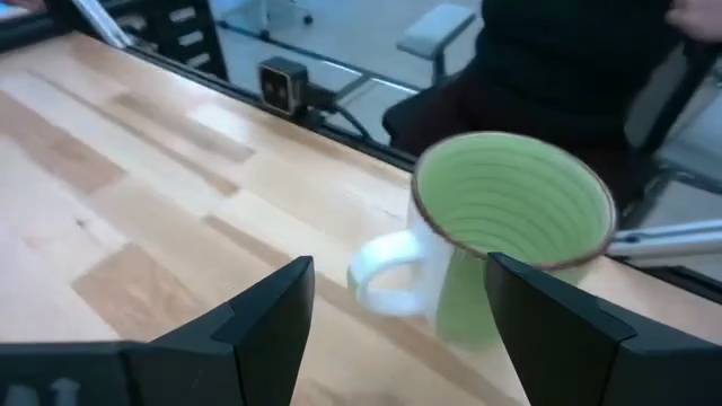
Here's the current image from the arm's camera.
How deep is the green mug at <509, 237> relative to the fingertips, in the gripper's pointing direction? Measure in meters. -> 0.085 m
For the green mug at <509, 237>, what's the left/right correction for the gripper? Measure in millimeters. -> right: 68 mm
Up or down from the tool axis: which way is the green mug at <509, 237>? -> down
